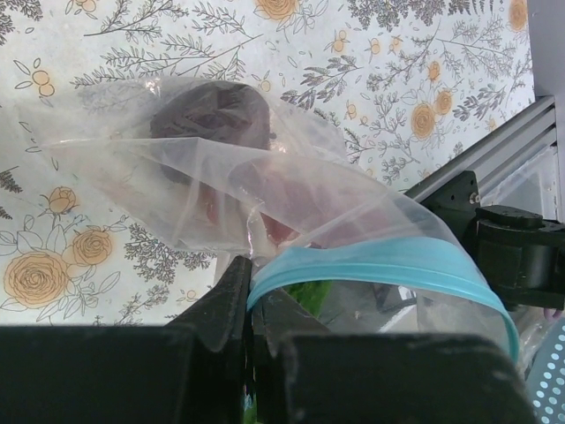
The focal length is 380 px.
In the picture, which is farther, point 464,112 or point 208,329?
point 464,112

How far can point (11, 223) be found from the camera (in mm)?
237

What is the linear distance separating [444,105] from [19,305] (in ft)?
1.52

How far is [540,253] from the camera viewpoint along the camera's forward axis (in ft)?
1.07

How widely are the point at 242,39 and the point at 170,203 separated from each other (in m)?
0.14

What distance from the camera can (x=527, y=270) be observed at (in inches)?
13.04

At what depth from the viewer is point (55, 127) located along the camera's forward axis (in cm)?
24.3

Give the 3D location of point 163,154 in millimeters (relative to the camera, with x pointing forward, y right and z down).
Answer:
(284, -91, -44)

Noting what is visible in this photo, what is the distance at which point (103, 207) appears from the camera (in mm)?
267

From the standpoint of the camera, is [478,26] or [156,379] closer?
[156,379]

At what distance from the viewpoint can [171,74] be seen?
0.920ft

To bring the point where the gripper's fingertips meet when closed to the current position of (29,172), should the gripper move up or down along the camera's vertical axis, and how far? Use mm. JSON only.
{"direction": "up", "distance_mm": 46}

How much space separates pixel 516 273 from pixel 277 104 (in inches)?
9.81

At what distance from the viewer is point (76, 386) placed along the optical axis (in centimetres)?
2.9

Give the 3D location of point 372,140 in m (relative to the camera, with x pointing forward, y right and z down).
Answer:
(0.402, 0.092, -0.074)

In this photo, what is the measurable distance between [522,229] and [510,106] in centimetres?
26.7

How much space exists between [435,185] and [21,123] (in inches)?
16.44

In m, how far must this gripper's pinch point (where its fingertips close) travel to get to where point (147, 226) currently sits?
0.16

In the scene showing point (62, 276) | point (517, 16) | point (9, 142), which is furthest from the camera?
point (517, 16)

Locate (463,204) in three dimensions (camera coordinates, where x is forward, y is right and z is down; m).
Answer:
(0.481, 0.221, -0.009)

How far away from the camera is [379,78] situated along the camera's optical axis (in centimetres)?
39.4

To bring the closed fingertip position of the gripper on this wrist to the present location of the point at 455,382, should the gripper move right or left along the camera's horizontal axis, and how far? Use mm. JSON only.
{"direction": "right", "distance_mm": 27}

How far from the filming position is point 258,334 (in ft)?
0.24

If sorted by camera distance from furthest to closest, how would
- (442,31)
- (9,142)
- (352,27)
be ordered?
(442,31), (352,27), (9,142)

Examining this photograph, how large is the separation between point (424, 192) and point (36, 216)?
1.276ft

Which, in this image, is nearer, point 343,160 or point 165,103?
point 165,103

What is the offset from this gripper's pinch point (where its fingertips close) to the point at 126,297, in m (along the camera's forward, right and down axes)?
(0.138, -0.108, 0.046)
